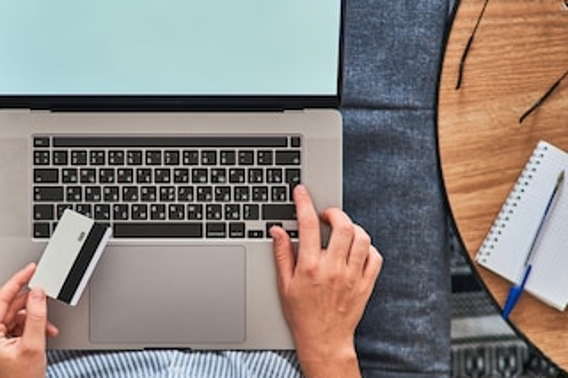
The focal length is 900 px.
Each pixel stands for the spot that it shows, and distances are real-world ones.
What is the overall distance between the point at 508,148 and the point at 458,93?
0.30ft

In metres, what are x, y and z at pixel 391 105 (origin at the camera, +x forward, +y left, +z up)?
(1.31, -0.15, 0.12)

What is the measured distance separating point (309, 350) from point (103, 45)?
1.54 ft

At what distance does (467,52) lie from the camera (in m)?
1.16

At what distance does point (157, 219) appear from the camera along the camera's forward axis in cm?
116

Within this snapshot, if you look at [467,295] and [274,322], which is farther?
[467,295]

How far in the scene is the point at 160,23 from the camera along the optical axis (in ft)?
3.72

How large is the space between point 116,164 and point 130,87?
10cm

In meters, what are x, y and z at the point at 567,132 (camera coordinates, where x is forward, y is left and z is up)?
(1.15, -0.35, 0.07)

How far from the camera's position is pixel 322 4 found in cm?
113

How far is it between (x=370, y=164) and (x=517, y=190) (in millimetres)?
229

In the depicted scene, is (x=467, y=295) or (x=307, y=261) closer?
(x=307, y=261)

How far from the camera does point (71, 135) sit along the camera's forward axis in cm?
115

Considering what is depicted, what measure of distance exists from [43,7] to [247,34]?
26cm

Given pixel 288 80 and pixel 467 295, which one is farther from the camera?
pixel 467 295

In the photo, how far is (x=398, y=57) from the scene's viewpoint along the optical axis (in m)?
1.31

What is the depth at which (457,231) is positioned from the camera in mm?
1152

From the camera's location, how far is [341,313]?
1165 millimetres

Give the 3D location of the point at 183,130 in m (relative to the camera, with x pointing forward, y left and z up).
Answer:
(1.16, 0.13, 0.08)

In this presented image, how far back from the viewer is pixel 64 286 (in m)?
1.12

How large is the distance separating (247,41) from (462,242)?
14.6 inches
